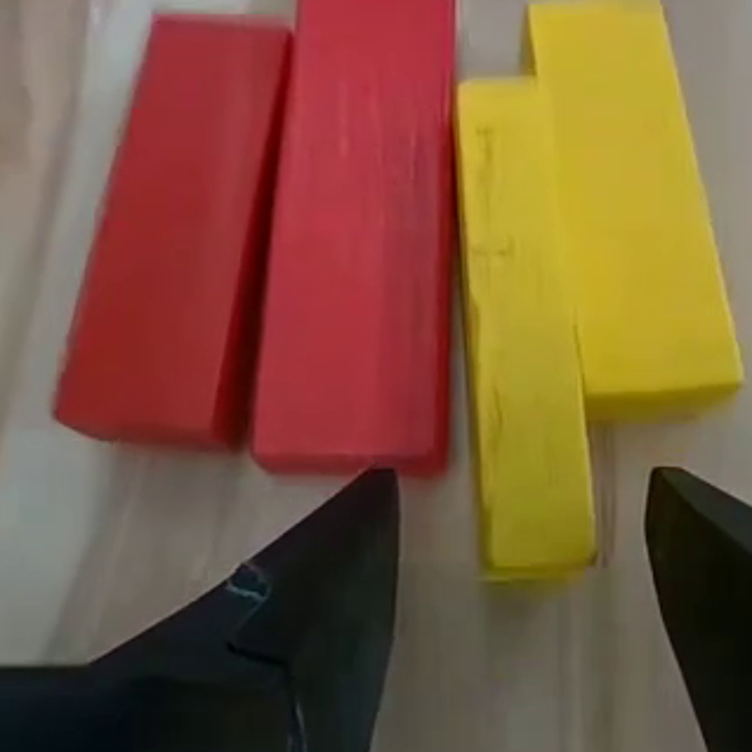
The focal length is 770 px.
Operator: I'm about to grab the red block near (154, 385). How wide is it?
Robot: about 26 millimeters
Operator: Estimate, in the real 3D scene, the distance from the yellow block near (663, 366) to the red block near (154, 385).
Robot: about 77 millimeters
